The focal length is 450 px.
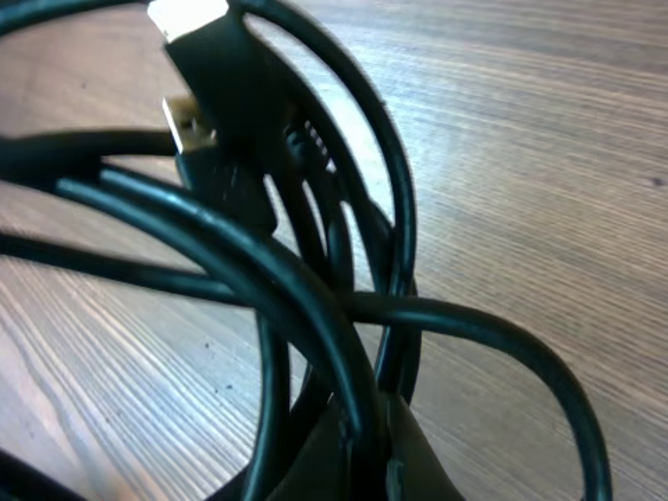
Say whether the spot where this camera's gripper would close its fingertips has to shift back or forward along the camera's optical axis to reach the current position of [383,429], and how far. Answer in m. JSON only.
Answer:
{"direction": "back", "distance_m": 0.019}

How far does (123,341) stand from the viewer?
398 millimetres

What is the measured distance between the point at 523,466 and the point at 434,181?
15.8cm

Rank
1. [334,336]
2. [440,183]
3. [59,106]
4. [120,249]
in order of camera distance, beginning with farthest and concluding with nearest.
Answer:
1. [59,106]
2. [120,249]
3. [440,183]
4. [334,336]

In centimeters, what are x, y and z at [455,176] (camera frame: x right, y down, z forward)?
(7.0, -4.3, 25.4)

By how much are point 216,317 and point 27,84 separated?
0.431 metres

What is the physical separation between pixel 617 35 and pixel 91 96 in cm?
47.5

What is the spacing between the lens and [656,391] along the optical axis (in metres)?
0.189

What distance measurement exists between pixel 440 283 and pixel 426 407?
0.069 meters

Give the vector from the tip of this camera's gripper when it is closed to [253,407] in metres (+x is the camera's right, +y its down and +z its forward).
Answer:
(-0.061, 0.072, 0.217)

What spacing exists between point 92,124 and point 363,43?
1.029 ft

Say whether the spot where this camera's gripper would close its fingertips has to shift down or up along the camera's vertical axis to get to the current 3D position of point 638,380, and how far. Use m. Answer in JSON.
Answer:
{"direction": "down", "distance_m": 0.025}

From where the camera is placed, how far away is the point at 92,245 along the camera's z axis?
44.1 cm

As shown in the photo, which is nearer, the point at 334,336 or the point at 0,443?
the point at 334,336

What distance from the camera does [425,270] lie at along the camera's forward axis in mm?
256

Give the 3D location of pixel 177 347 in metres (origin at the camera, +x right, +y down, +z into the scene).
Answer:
(-0.121, 0.075, 0.361)

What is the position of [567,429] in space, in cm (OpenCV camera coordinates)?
(11.2, 8.6, 20.7)

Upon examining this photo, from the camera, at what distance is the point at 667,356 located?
188 mm

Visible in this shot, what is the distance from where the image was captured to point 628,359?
0.644 ft

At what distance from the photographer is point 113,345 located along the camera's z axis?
405 millimetres

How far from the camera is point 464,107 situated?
25.6cm

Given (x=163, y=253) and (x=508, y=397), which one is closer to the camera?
(x=508, y=397)

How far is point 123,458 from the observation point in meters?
0.380

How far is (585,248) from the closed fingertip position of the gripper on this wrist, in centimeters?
16.9

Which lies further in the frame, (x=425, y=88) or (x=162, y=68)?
(x=162, y=68)

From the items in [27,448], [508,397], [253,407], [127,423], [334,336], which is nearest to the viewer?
[334,336]

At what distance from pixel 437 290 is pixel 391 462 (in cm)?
19.4
